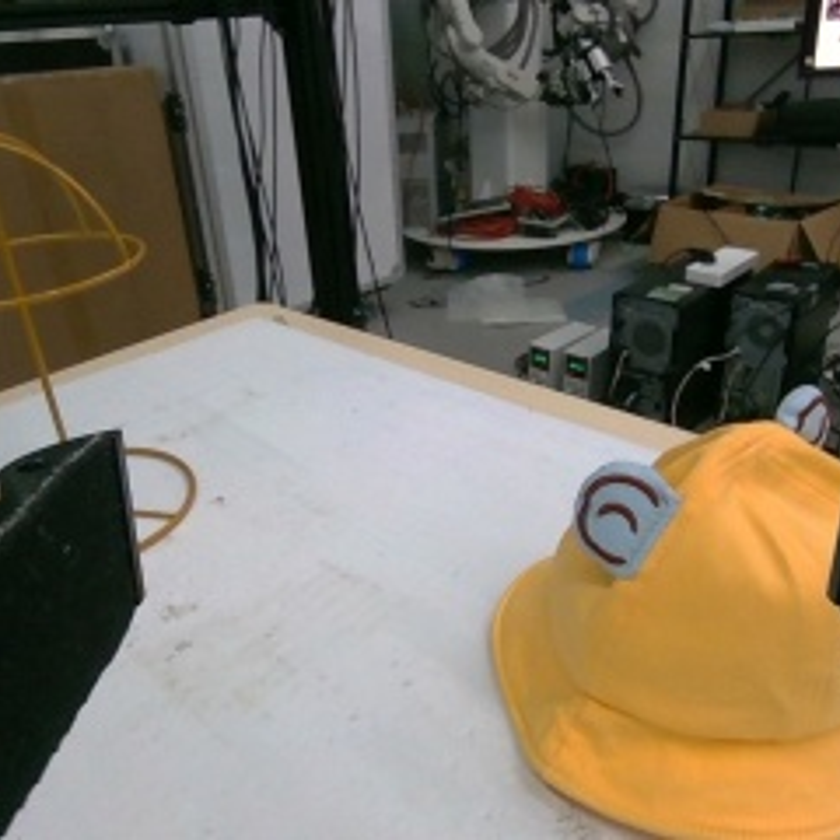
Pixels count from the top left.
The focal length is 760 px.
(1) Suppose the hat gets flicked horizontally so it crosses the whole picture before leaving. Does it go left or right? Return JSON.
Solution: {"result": "left"}
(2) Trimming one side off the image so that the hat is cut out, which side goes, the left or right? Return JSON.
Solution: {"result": "right"}
